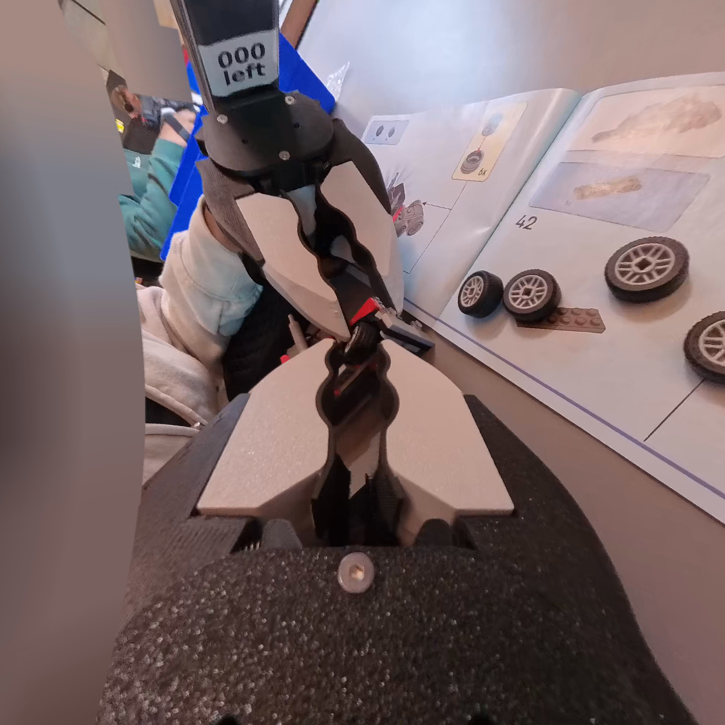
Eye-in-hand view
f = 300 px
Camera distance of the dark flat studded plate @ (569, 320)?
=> 0.123 metres.
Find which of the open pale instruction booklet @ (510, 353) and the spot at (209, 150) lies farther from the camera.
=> The spot at (209, 150).
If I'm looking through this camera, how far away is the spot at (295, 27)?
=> 0.520 metres.
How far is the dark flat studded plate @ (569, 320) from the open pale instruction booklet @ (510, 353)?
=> 0.025 metres.
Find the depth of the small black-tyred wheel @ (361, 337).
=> 0.148 metres.
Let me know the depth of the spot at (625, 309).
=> 0.110 metres.
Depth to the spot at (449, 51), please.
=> 0.221 metres.
